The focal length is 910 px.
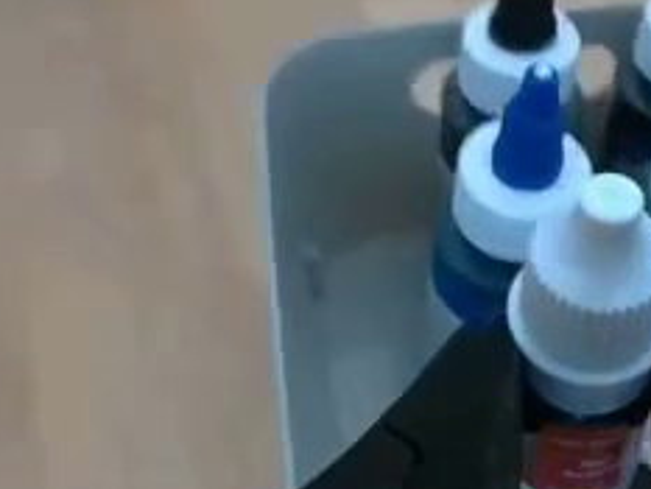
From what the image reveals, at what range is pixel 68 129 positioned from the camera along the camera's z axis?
331mm

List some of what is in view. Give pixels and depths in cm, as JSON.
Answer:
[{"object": "small white-capped bottle", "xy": [596, 331], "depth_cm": 8.5}]

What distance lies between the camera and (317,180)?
0.25 meters

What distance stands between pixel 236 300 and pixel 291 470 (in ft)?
0.36

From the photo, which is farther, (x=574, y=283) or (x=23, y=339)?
(x=23, y=339)

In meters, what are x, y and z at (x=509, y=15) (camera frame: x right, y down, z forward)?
(0.039, -0.049, 0.188)

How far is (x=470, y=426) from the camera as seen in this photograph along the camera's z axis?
75mm

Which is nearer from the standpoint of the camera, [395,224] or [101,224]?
[395,224]

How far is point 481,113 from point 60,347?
0.14 meters

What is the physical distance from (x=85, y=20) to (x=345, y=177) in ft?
0.53

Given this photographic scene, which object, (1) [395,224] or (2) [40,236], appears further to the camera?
(2) [40,236]

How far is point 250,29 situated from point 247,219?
0.309ft

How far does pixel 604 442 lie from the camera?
0.10 m

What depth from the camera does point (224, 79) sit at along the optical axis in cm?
34.1

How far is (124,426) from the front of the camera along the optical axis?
26.1cm

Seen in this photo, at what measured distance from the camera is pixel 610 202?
8.1cm

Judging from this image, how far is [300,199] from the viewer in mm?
246

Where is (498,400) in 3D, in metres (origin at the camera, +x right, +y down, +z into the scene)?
(0.015, 0.014, 0.080)
